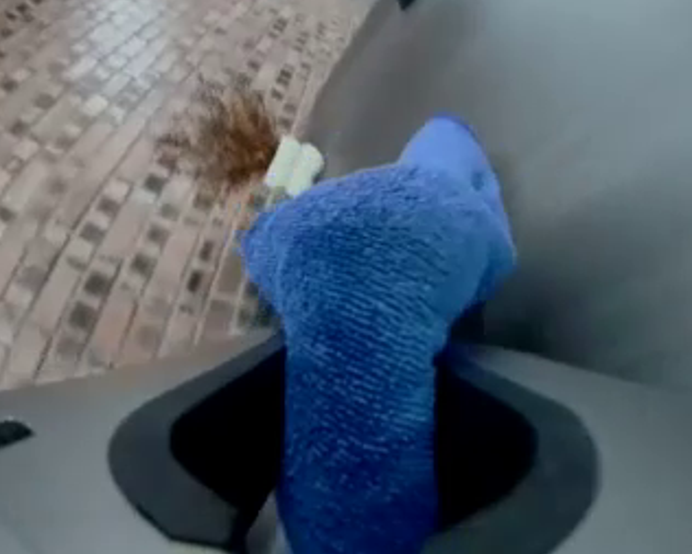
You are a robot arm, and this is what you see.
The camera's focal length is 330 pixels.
| the surface at 596,274 range from camera | 11 centimetres |
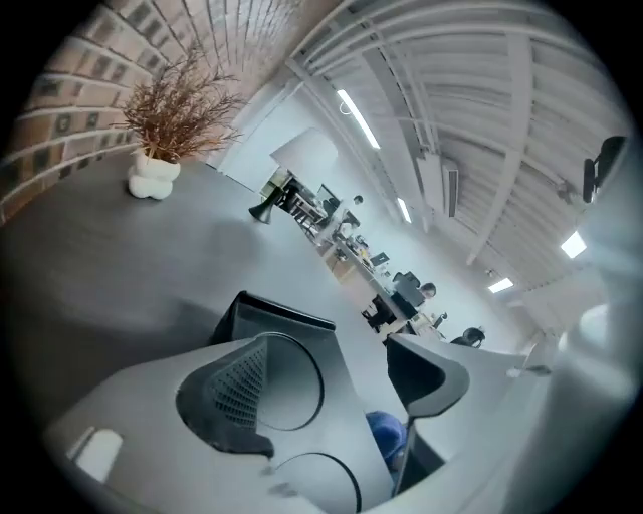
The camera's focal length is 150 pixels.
| the surface at 241,192 range from camera | 60 centimetres |
